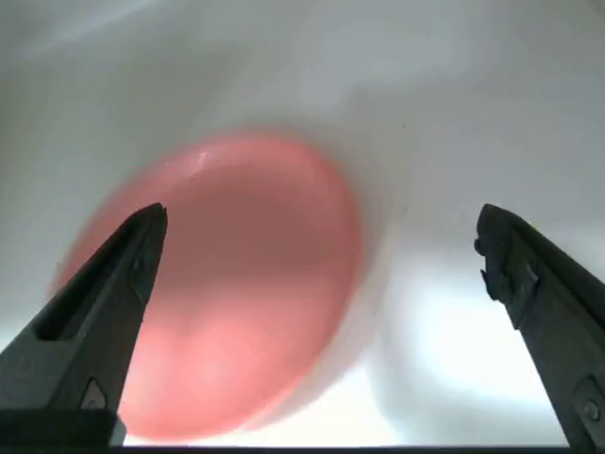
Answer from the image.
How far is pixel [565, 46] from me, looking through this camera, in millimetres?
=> It's roughly 185 millimetres from the lens.
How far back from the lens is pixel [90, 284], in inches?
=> The camera is 3.3 inches from pixel [90, 284].
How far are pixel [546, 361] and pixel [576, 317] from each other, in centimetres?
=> Just about 1.6 centimetres.
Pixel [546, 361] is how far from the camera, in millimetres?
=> Its depth is about 91 millimetres.
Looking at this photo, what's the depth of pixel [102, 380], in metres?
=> Estimated at 0.079 metres.
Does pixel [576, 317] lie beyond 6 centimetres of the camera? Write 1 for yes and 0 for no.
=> 1
